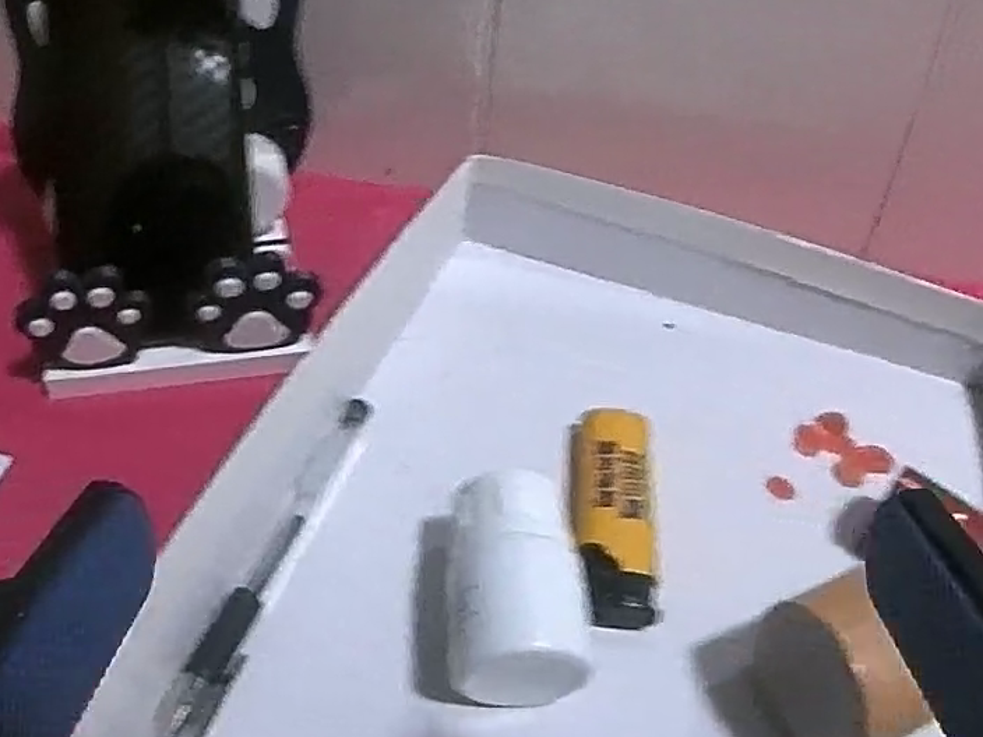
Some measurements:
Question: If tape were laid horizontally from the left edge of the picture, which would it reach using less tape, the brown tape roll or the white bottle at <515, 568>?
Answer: the white bottle

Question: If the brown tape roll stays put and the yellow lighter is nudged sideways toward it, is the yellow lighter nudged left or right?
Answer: right

